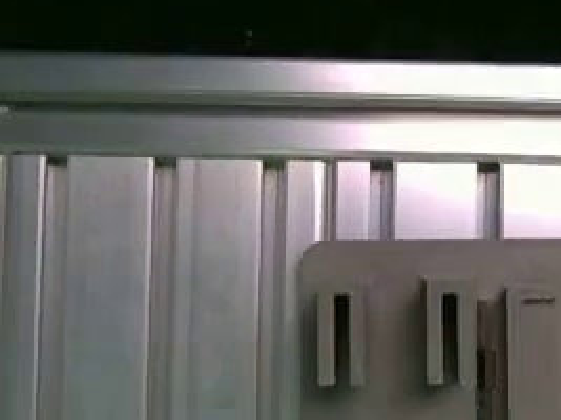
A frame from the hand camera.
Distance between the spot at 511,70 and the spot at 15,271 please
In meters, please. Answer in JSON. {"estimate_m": 0.196}
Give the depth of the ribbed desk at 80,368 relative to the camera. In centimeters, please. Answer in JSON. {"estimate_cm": 31.6}
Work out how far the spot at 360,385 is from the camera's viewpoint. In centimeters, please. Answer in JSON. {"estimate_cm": 29.5}
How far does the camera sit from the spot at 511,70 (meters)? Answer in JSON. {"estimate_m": 0.304}
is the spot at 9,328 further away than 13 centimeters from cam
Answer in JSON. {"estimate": true}
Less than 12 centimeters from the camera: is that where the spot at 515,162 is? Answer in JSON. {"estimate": false}
